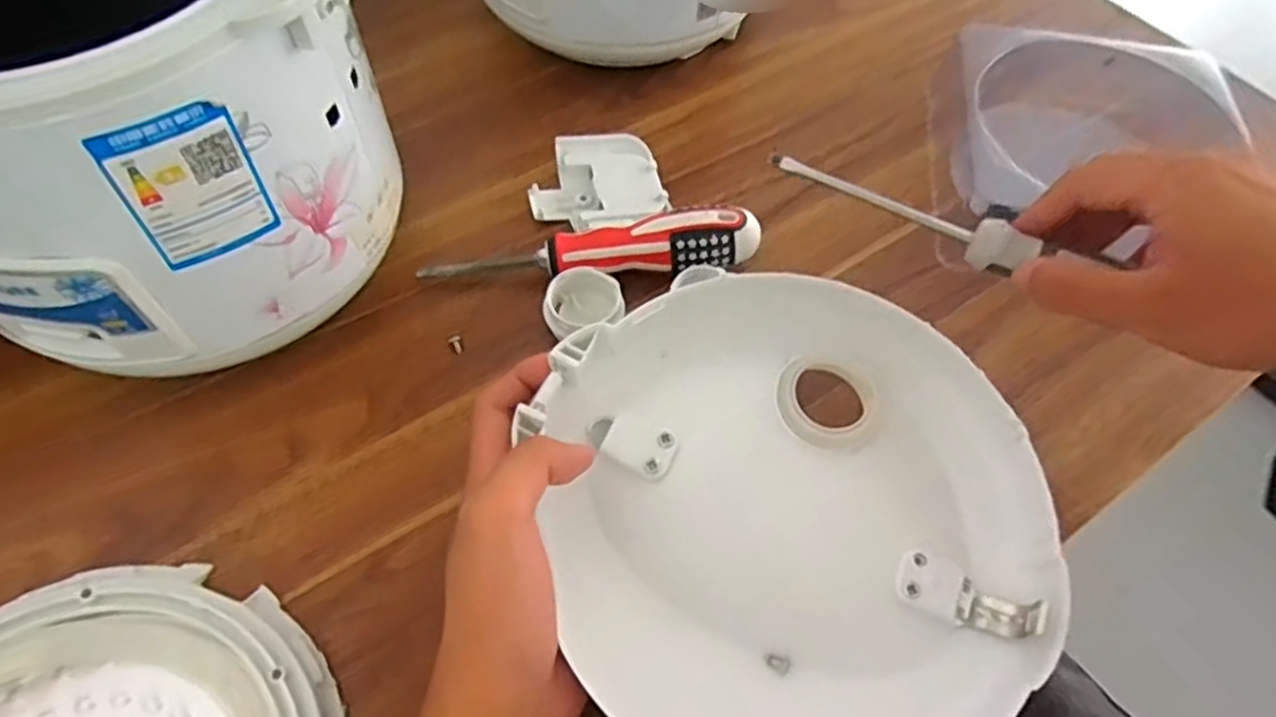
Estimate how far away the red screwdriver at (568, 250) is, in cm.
40.1
